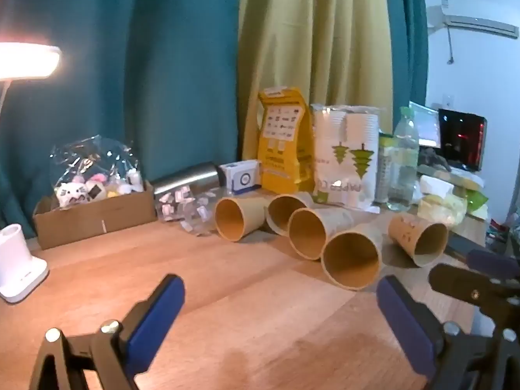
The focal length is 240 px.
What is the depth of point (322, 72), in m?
0.660
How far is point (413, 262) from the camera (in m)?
0.316
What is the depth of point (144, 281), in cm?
25.9
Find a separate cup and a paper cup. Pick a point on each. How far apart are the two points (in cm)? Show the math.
Separate cup: at (238, 215), depth ≈ 38.5 cm
Paper cup: at (432, 236), depth ≈ 32.1 cm
Offset across the image ≈ 31.1 cm
Depth offset = 38.5 - 32.1 = 6.4 cm
Total distance = √(offset across the image² + depth offset²) = √(31.1² + 6.4²) = 31.8 cm
